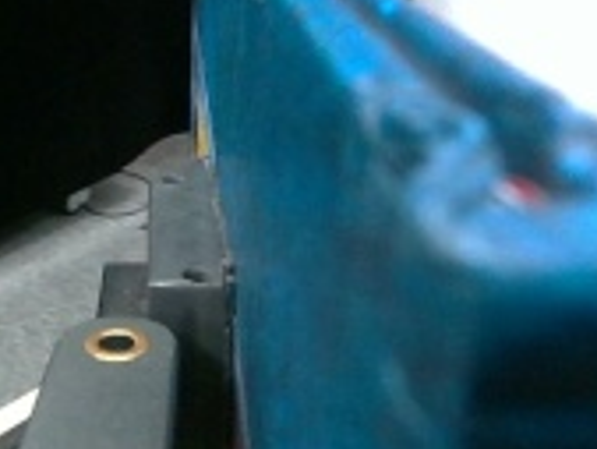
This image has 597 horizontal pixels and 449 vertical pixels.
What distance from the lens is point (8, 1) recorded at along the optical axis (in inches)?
51.73

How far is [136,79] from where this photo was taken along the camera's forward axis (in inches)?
64.05

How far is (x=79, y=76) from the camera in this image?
59.44 inches

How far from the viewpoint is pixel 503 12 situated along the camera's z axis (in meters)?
1.61

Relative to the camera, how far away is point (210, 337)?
9.6cm

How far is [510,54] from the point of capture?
5.402ft

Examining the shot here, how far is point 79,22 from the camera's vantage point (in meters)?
1.45

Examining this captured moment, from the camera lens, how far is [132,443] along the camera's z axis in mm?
67

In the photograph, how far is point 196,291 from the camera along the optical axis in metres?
0.09

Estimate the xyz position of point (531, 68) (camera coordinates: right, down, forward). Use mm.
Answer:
(465, -319, 1630)
